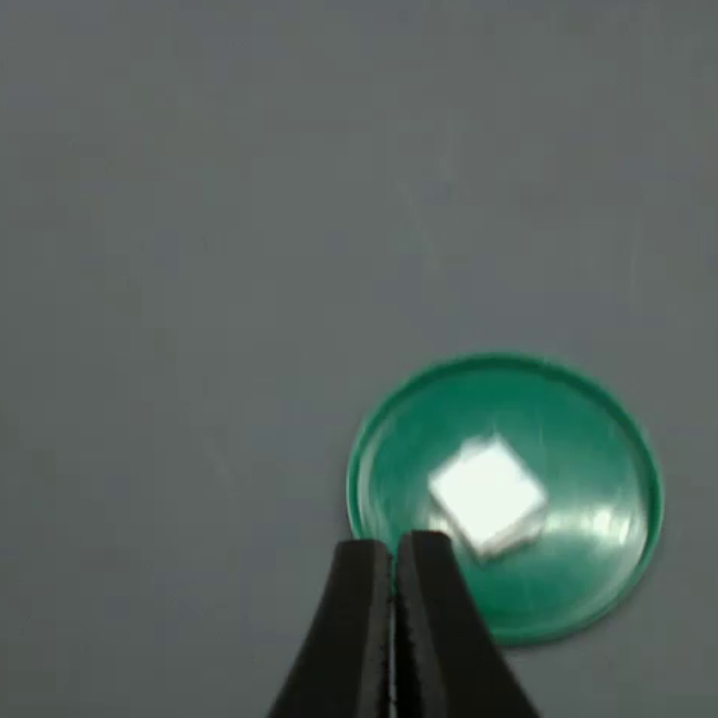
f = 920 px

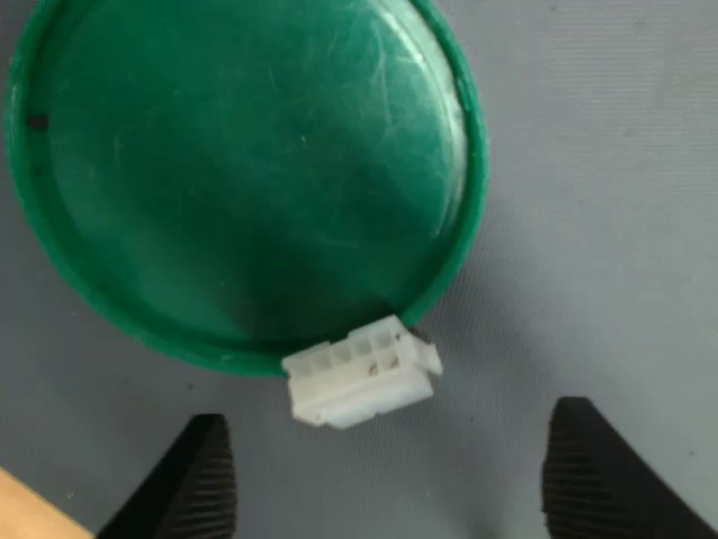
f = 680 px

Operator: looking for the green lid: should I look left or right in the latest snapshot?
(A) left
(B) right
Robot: A
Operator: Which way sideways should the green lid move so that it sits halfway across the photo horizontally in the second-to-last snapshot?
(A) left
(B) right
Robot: A
